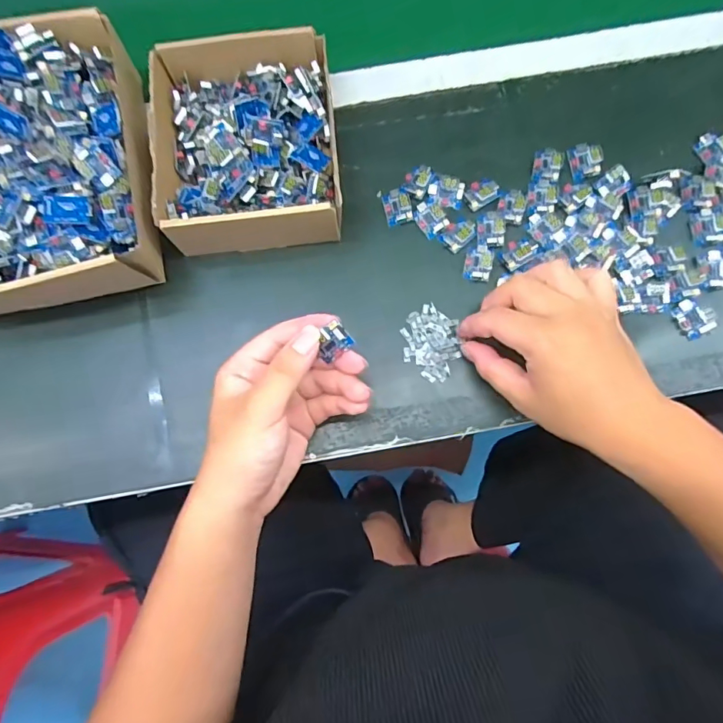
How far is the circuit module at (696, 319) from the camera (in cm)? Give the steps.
Endpoints: (684, 299), (705, 334)
Physical span ≈ 3.3 cm
Apparent span = √((705 − 684)² + (334 − 299)²) = 41 px
Focal length ≈ 490 px
Distance = focal length × physical span ÷ apparent span = 490 × 3.3 ÷ 41 = 39.4 cm
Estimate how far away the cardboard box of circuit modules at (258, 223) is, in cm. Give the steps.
Endpoints: (245, 33), (245, 251)
Physical span ≈ 18.2 cm
Apparent span = 251 − 33 = 218 px
Distance = focal length × physical span ÷ apparent span = 490 × 18.2 ÷ 218 = 40.9 cm
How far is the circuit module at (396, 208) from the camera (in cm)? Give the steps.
Endpoints: (392, 189), (403, 224)
Physical span ≈ 3.1 cm
Apparent span = √((403 − 392)² + (224 − 189)²) = 37 px
Distance = focal length × physical span ÷ apparent span = 490 × 3.1 ÷ 37 = 41.1 cm
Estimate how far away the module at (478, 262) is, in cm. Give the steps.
Endpoints: (478, 245), (478, 281)
Physical span ≈ 3.0 cm
Apparent span = 281 − 245 = 36 px
Distance = focal length × physical span ÷ apparent span = 490 × 3.0 ÷ 36 = 40.8 cm
